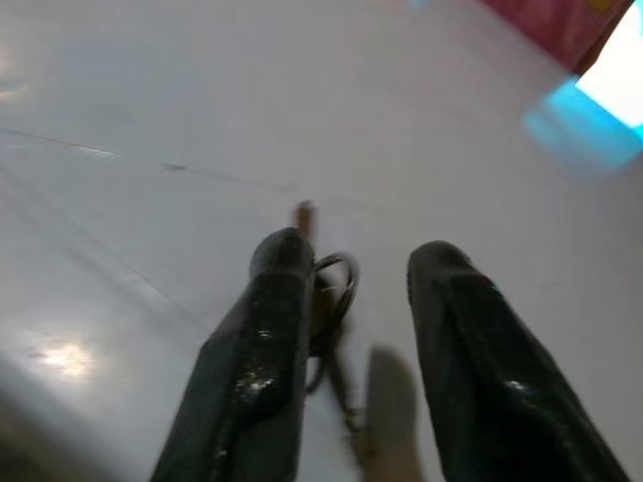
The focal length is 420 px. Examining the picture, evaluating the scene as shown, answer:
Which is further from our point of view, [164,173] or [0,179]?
[164,173]

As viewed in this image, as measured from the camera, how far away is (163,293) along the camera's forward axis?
0.309 ft

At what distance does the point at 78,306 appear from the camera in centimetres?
8.7

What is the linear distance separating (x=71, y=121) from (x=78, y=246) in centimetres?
4.0

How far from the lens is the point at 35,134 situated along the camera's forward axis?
0.103 m

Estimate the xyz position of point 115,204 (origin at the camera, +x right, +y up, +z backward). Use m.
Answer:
(-0.051, 0.009, -0.102)

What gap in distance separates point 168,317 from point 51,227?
3.3 cm

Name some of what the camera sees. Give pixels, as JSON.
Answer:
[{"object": "keys", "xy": [326, 293]}]

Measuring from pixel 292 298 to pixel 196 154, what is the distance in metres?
0.068

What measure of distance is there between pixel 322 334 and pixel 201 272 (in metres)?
0.033

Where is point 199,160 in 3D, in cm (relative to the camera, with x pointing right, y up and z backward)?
(-3.7, 2.4, -12.4)

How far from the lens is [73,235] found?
94mm

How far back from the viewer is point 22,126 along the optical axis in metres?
0.103

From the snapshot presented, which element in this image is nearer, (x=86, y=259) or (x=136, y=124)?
(x=86, y=259)

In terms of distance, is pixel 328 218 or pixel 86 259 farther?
pixel 328 218

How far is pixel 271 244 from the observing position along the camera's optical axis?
0.337 feet

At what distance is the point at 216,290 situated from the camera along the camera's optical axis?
0.099m

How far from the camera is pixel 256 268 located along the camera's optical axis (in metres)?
0.096
